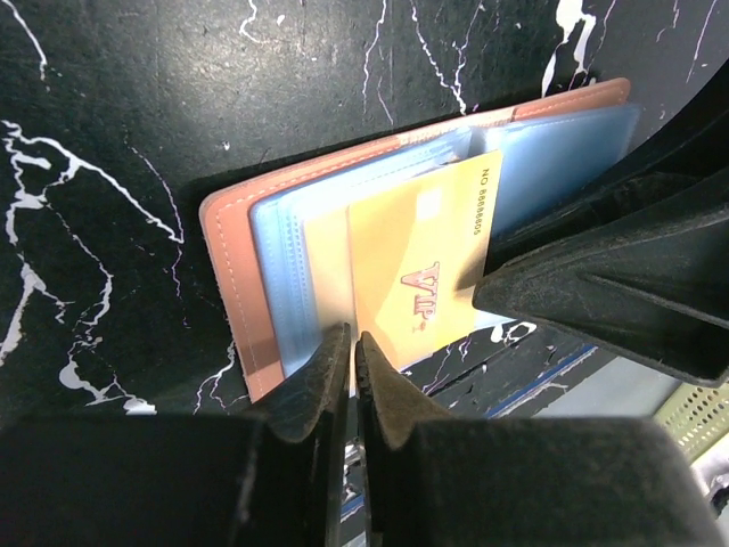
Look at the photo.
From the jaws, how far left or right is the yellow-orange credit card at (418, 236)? 21 millimetres right.
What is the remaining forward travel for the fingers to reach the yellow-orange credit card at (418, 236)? Around 18 millimetres forward.
